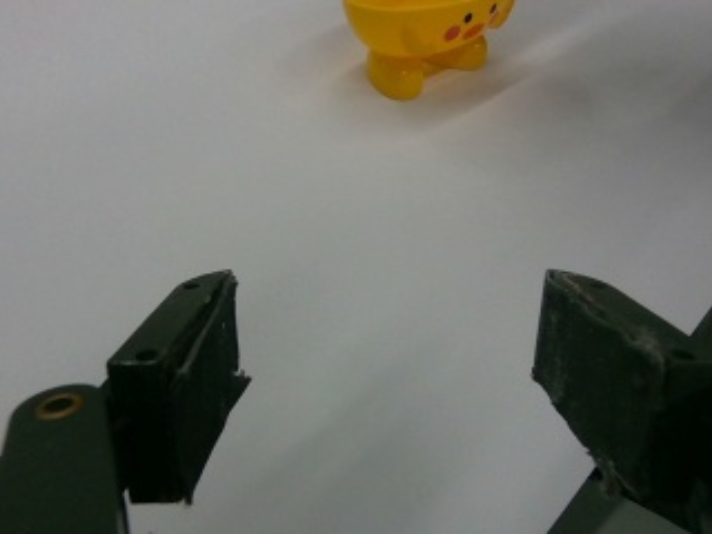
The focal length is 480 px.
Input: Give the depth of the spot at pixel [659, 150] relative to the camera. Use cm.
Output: 28.3 centimetres.
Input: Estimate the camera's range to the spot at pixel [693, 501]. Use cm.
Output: 7.0 centimetres.
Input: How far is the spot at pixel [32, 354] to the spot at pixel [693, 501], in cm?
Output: 19.6 centimetres.
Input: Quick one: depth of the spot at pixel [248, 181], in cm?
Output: 24.0 centimetres.
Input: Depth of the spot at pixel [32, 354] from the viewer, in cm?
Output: 17.3 centimetres.
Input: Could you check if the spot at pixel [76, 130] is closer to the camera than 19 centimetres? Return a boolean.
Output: False
